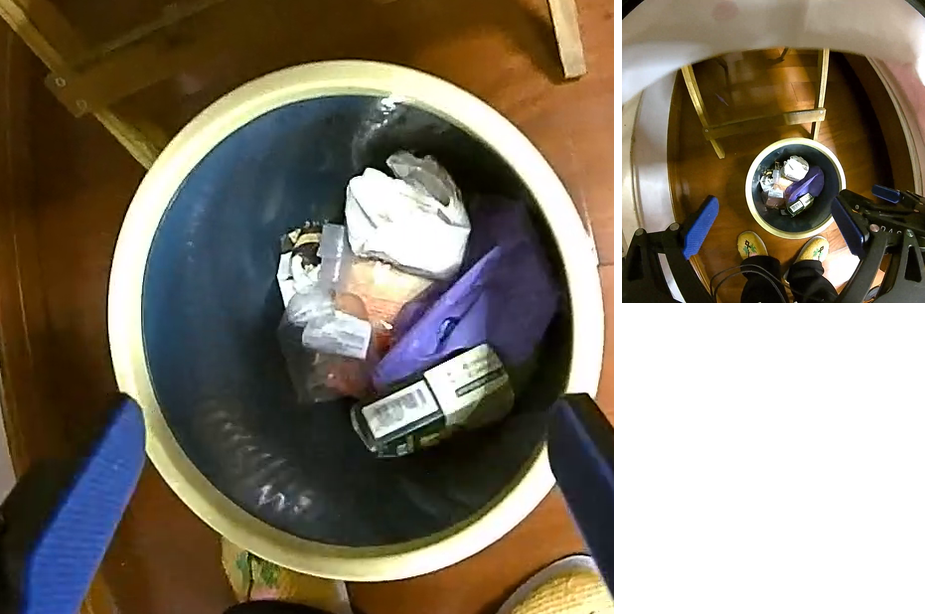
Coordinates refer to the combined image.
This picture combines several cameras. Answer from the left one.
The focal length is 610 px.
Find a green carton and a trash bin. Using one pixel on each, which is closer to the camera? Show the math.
Green carton: at (432, 404), depth ≈ 34.9 cm
Trash bin: at (155, 187), depth ≈ 29.2 cm
Depths: 29.2 < 34.9
Closer to the camera: trash bin
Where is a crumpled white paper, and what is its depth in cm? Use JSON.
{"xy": [407, 206], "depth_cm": 34.6}
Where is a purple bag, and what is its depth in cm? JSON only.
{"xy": [483, 305], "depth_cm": 34.7}
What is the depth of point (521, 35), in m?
0.471
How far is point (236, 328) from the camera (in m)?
0.387
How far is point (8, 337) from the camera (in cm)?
59.0
